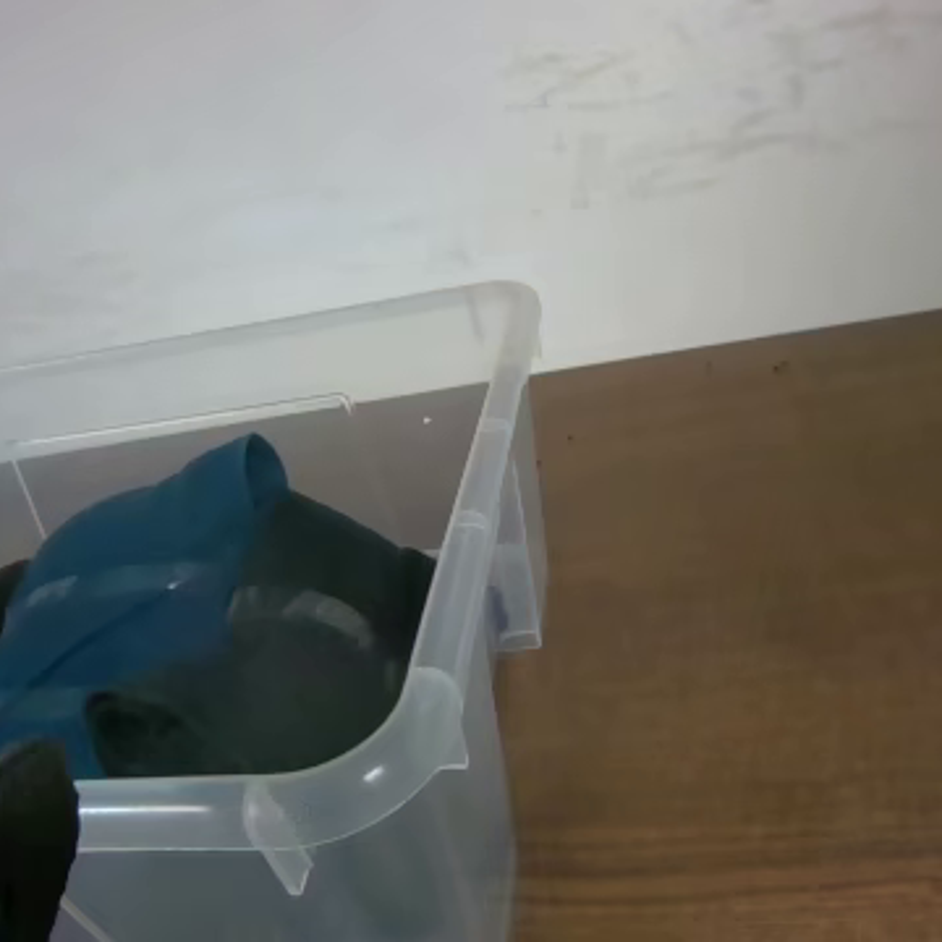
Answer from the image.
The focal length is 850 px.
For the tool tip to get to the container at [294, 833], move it 3.2 centimeters to the left, 4.9 centimeters down and 3.7 centimeters forward.
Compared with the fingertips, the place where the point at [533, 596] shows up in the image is higher.
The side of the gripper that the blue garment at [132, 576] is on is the left.
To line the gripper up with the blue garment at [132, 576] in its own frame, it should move 14.0 centimeters to the left and 11.1 centimeters down.
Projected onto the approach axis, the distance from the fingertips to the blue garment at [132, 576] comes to 22.0 centimeters.
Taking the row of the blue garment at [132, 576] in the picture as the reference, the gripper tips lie below it.
